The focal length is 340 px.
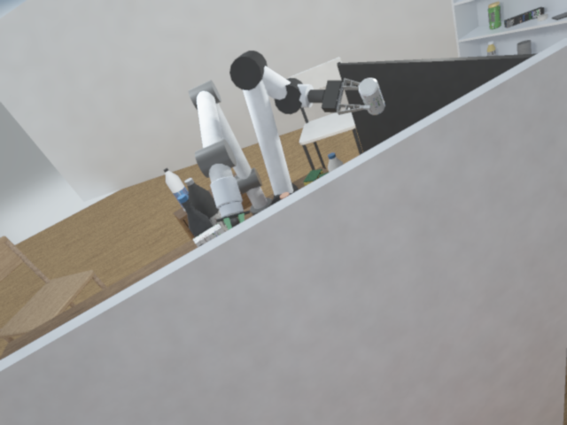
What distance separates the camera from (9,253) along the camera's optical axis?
2.023 m

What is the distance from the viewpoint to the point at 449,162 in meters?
0.430

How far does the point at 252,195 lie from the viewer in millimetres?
1406

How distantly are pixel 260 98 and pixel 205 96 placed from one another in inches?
10.26

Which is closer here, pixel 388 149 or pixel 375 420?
pixel 388 149

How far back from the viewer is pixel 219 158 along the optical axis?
919 millimetres

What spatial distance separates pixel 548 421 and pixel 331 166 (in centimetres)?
98.3

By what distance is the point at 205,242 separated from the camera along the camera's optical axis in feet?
3.712

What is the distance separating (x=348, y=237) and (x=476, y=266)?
256mm

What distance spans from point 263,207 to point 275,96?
51.4 centimetres

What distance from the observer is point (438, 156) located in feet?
1.375

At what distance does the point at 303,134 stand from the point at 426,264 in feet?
7.321

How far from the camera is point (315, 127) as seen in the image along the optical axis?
8.630ft

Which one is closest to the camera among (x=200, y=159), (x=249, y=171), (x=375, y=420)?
(x=375, y=420)

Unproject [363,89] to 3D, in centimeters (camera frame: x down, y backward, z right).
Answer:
(-34.0, -92.8, 22.2)

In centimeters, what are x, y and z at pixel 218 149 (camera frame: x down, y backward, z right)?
(-17.3, -91.7, -17.8)

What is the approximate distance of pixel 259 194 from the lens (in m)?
1.412

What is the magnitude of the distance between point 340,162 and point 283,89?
392 mm

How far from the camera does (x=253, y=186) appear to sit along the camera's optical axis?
1.379 m

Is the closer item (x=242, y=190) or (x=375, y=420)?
(x=375, y=420)

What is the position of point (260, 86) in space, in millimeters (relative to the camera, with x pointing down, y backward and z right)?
(-372, -988, -69)

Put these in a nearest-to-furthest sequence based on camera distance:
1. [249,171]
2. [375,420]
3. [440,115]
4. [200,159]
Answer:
[440,115], [375,420], [200,159], [249,171]

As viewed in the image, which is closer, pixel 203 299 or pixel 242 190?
pixel 203 299
